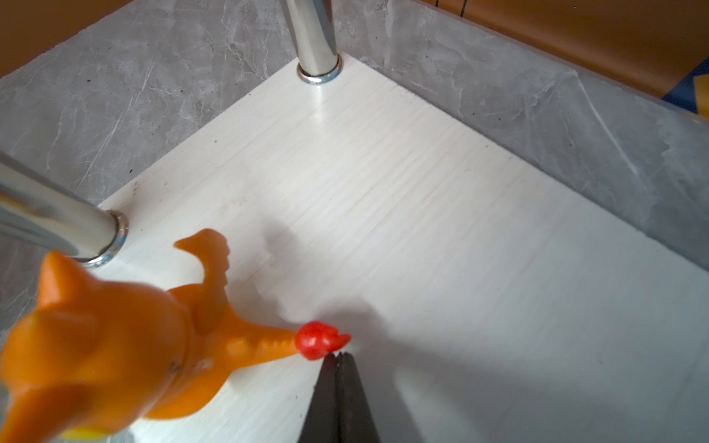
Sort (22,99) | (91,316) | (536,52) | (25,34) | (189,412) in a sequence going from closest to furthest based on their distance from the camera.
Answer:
(91,316) < (189,412) < (536,52) < (22,99) < (25,34)

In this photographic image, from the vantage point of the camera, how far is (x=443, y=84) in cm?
25.2

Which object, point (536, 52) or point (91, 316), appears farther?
point (536, 52)

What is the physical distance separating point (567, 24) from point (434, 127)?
0.764ft

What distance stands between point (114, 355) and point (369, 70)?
176mm

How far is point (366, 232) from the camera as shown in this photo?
0.127 meters

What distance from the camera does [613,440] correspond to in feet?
0.309

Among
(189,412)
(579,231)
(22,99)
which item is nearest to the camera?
(189,412)

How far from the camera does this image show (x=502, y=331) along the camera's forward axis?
108 millimetres

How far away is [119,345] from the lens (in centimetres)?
6.2

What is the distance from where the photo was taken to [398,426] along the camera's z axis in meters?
0.097

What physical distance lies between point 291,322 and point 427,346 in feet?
0.181

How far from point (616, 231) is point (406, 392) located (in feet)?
0.357

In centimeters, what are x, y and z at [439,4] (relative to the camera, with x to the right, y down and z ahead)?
(10.3, -24.9, 32.8)

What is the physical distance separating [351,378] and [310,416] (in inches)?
0.64

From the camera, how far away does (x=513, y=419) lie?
0.097 metres

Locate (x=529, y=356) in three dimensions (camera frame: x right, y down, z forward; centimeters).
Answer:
(6.4, 4.6, 10.4)

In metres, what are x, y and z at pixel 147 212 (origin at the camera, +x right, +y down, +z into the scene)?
(-0.113, -0.005, 0.139)

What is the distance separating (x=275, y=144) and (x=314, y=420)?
12.7cm

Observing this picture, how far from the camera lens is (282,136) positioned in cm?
15.4

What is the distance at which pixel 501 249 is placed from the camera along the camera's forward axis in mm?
121

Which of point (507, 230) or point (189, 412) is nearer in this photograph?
point (189, 412)

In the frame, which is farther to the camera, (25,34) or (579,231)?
(25,34)
